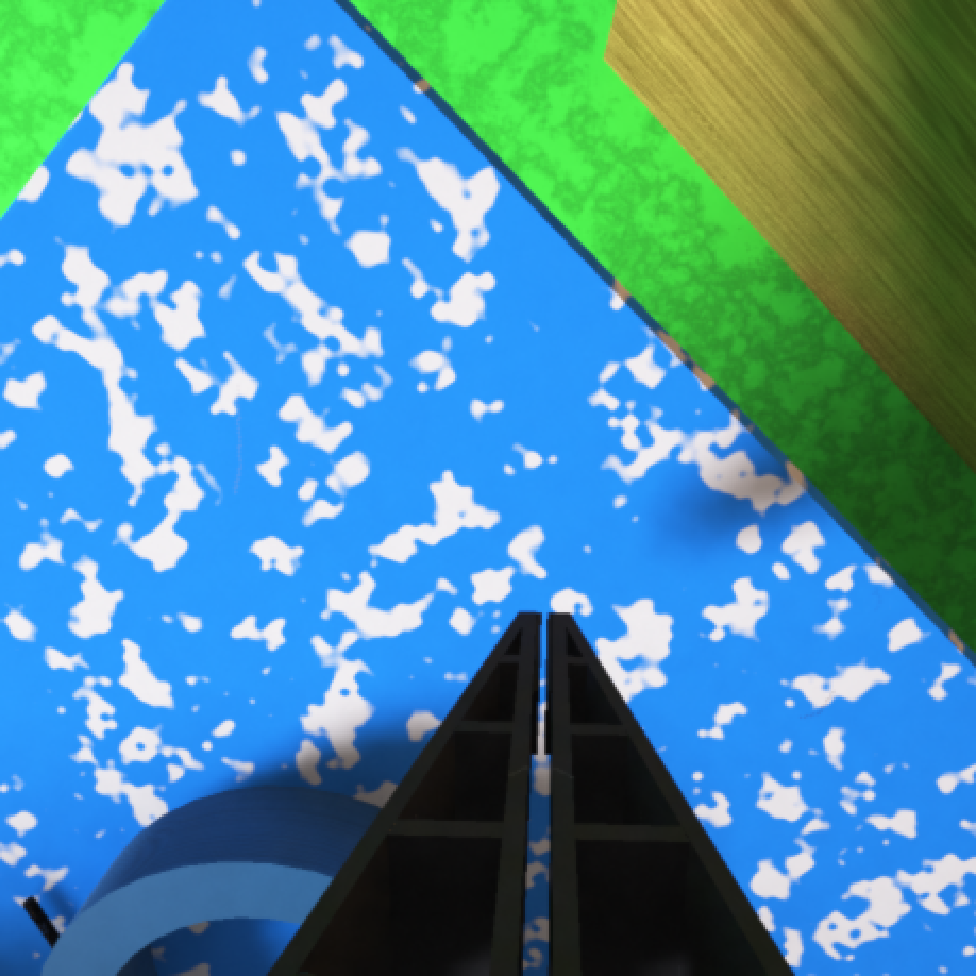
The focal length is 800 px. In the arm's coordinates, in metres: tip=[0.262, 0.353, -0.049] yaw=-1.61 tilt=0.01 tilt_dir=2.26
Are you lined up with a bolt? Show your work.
Bolt: pixel (41, 921)
Spot straight below the gripper: (546, 592)
Gap right in the image ≈ -0.123 m
Gap up in the image ≈ -0.093 m
Image right, in the arm's axes = (cos(yaw), sin(yaw)) = (cos(-1.61), sin(-1.61)) = (-0.039, -0.999)
Image up, in the arm's axes = (-sin(yaw), cos(yaw)) = (0.999, -0.039)
Move = gap right × image right + gap up × image up = -0.123 × (-0.039, -0.999) + (-0.093) × (0.999, -0.039) = (-0.088, 0.127) m
New position = tip + move = (0.262, 0.353) + (-0.088, 0.127) = (0.174, 0.480) m
Distance to move = √((-0.088)² + 0.127²) = 0.155 m
Lined up (within 0.02 m)? 0.155 ≥ 0.02, so no
